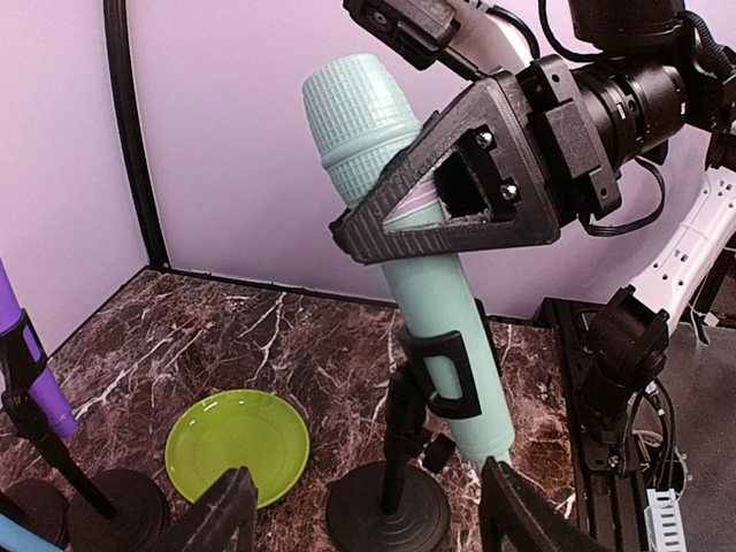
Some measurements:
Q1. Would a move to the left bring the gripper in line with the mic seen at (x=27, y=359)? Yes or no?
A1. yes

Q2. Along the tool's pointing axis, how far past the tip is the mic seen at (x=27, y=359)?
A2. about 10.1cm

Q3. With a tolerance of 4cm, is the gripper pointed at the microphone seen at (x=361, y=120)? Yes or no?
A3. no

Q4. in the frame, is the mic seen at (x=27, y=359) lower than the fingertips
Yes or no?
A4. no

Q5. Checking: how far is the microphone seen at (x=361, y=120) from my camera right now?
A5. about 13.2cm

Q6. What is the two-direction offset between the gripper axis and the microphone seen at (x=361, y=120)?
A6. 0.2cm left and 8.4cm up

